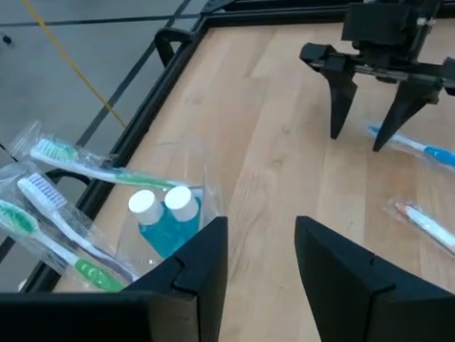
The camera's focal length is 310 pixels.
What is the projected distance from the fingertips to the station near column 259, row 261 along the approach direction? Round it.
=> About 0.15 m
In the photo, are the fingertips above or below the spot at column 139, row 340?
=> Above
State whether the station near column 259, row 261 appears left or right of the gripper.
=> Right
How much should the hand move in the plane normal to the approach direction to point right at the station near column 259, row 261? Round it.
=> 0.02 m to the right, then 0.13 m down
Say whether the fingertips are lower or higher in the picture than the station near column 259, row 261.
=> Higher
